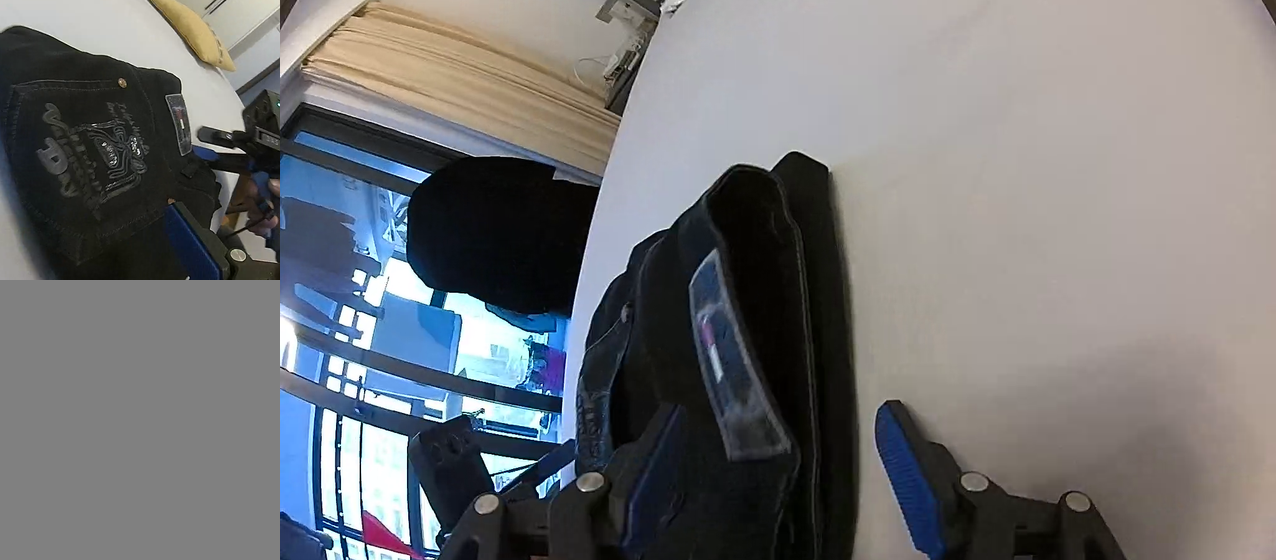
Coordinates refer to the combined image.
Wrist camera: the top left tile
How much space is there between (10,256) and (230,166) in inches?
10.72

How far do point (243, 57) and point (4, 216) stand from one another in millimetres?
3078

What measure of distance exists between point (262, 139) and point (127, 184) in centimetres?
19.6

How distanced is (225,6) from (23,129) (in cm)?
294.5

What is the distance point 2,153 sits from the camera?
14.7 centimetres

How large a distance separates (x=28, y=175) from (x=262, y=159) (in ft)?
0.933

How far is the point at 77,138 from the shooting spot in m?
0.152

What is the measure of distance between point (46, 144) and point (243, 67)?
10.077ft

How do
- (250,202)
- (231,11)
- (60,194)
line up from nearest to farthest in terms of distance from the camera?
(60,194)
(250,202)
(231,11)

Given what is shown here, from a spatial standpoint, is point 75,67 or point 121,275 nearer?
point 121,275

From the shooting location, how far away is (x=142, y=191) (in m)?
0.176

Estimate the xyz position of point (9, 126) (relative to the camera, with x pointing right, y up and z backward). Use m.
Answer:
(-0.081, 0.009, -0.136)

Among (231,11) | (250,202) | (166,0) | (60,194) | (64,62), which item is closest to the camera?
(60,194)

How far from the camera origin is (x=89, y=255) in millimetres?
126

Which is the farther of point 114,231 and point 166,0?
point 166,0

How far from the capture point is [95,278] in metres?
0.125

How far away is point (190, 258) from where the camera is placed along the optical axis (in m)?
0.089

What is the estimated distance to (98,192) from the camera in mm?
146

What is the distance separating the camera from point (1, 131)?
0.142m

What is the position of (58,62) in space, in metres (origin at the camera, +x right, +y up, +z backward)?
(-0.060, 0.061, -0.172)

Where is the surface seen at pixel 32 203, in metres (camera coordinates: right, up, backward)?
(-0.062, -0.038, -0.128)

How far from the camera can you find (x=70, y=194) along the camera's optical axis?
13.1 centimetres

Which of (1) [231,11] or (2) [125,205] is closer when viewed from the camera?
(2) [125,205]
